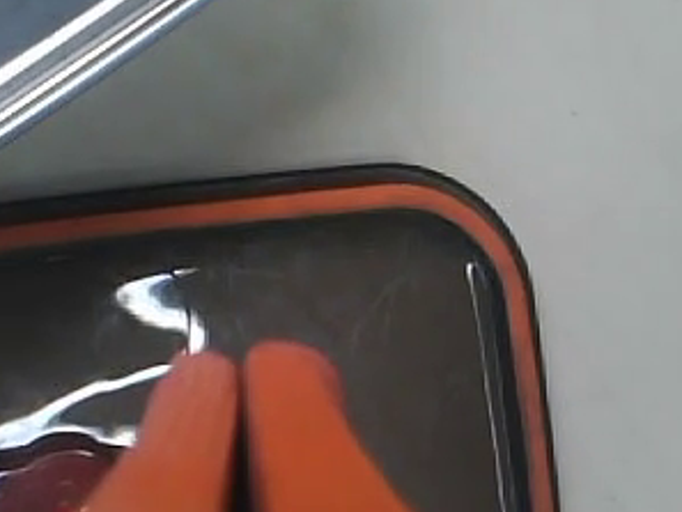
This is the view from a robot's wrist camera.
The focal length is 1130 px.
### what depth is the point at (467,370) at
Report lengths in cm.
32.0 centimeters.

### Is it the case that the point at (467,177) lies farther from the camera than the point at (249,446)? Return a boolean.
True

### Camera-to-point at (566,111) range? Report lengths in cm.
32.6 centimeters.

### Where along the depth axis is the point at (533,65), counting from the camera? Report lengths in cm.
32.3 centimeters.

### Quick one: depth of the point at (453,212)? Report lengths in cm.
31.1 centimeters.

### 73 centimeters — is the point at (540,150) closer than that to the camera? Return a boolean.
True

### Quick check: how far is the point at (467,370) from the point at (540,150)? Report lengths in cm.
6.5 centimeters.

